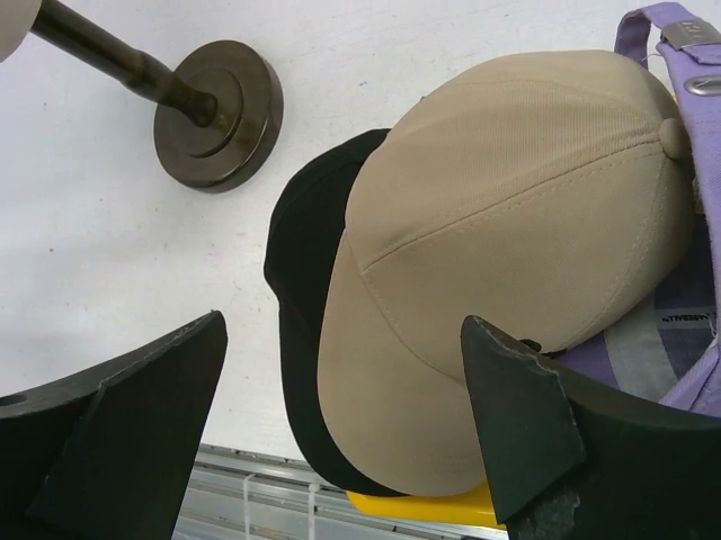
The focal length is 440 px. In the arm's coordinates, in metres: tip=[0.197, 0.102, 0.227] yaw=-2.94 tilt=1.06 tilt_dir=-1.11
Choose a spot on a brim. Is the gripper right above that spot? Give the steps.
Brim: pixel (399, 416)
Going straight down, the gripper lands at: (418, 326)
Error right in the picture: about -0.020 m
Error up in the picture: about -0.052 m
Picture right, in the arm's axes = (cos(yaw), sin(yaw)) = (cos(-2.94), sin(-2.94)) = (-0.980, -0.200)
Picture up, in the arm's axes = (-sin(yaw), cos(yaw)) = (0.200, -0.980)
Move = error right * picture right + error up * picture up = -0.020 * (-0.980, -0.200) + (-0.052) * (0.200, -0.980) = (0.009, 0.055) m
Target = tip + move = (0.197, 0.102) + (0.009, 0.055) = (0.206, 0.157) m
Distance to move = sqrt(0.009^2 + 0.055^2) = 0.056 m
Lined up (within 0.02 m)? 0.056 >= 0.02, so no
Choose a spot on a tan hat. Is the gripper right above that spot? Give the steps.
Tan hat: pixel (524, 203)
Going straight down, the gripper lands at: (418, 326)
Error right in the picture: about 0.056 m
Error up in the picture: about 0.051 m
Picture right, in the arm's axes = (cos(yaw), sin(yaw)) = (cos(-2.94), sin(-2.94)) = (-0.980, -0.200)
Picture up, in the arm's axes = (-sin(yaw), cos(yaw)) = (0.200, -0.980)
Move = error right * picture right + error up * picture up = 0.056 * (-0.980, -0.200) + 0.051 * (0.200, -0.980) = (-0.045, -0.061) m
Target = tip + move = (0.197, 0.102) + (-0.045, -0.061) = (0.152, 0.041) m
Distance to move = sqrt((-0.045)^2 + (-0.061)^2) = 0.076 m
Lined up (within 0.02 m)? 0.076 >= 0.02, so no
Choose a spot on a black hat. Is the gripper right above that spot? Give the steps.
Black hat: pixel (309, 214)
Going straight down, the gripper lands at: (418, 326)
Error right in the picture: about -0.072 m
Error up in the picture: about 0.069 m
Picture right, in the arm's axes = (cos(yaw), sin(yaw)) = (cos(-2.94), sin(-2.94)) = (-0.980, -0.200)
Picture up, in the arm's axes = (-sin(yaw), cos(yaw)) = (0.200, -0.980)
Move = error right * picture right + error up * picture up = -0.072 * (-0.980, -0.200) + 0.069 * (0.200, -0.980) = (0.084, -0.053) m
Target = tip + move = (0.197, 0.102) + (0.084, -0.053) = (0.281, 0.049) m
Distance to move = sqrt(0.084^2 + (-0.053)^2) = 0.099 m
Lined up (within 0.02 m)? 0.099 >= 0.02, so no
